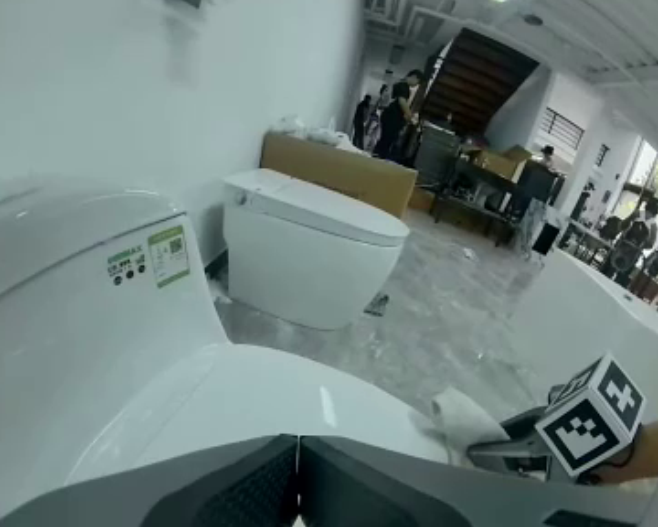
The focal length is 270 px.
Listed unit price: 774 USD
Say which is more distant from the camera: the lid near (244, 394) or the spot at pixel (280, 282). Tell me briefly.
Probably the spot at pixel (280, 282).
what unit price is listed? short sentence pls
The listed unit price is 774 USD.
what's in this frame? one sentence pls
A wrist or gripper camera view of white toilets in a cluttered showroom-like space, with a second marker-tagged gripper holding a white cloth on the nearest one and people in the background.
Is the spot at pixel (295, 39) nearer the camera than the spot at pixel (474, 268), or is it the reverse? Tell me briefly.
Should be the spot at pixel (295, 39).
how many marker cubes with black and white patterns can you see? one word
One
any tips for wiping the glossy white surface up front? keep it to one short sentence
Wipe it with light, even pressure and keep the hard gripper tips off the glossy finish.
